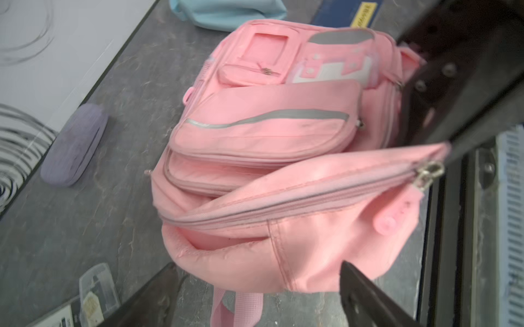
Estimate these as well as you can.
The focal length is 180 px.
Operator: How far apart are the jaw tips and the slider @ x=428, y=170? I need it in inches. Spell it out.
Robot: four inches
